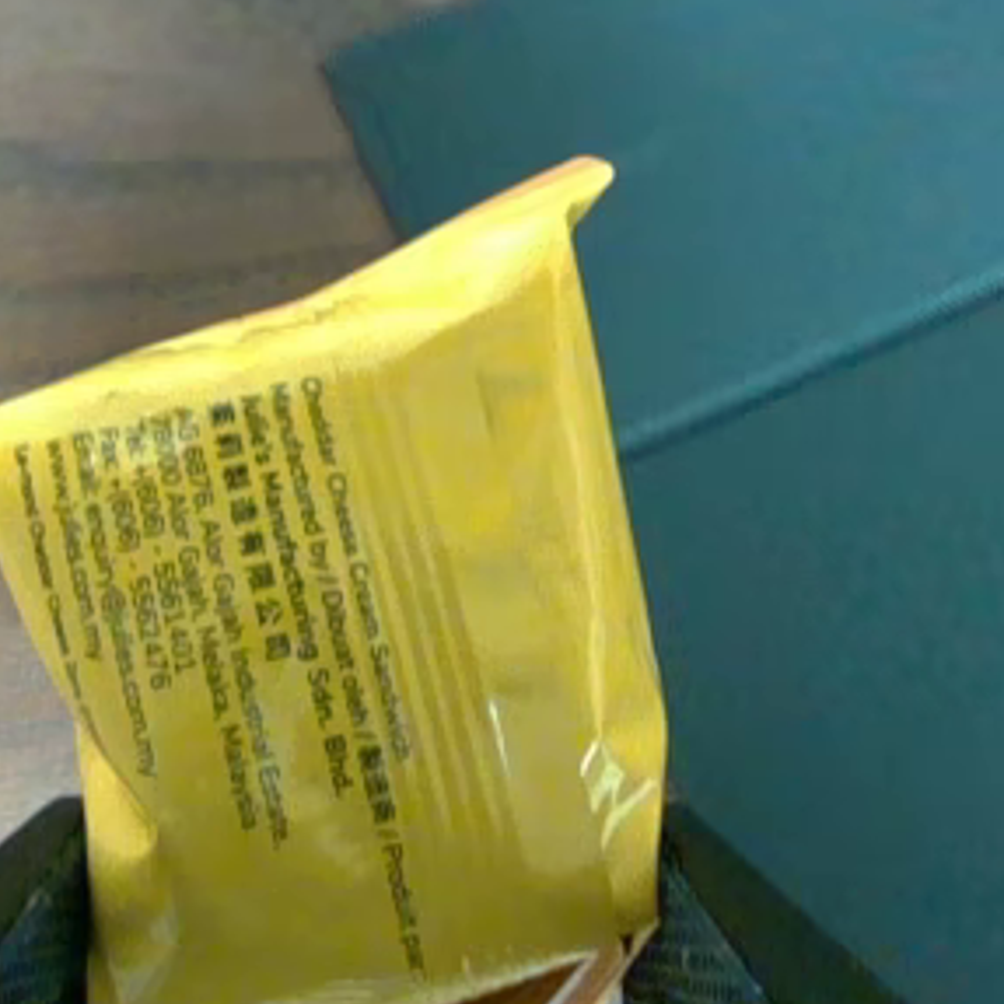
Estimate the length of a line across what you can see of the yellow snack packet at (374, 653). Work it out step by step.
True size ≈ 4.1 cm
Endpoints: (80, 722), (642, 591)
Apparent size = √((642 − 80)² + (722 − 591)²) = 577 px
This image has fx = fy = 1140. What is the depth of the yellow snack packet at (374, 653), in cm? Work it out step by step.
Distance from the camera = focal length × true size ÷ apparent size = 1140 × 4.1 ÷ 577 = 8.1 cm
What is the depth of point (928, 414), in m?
0.179
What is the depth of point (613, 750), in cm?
8.0
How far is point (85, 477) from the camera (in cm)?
8.0
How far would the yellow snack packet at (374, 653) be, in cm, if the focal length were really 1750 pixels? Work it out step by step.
Distance from the camera = focal length × true size ÷ apparent size = 1750 × 4.1 ÷ 577 = 12.4 cm
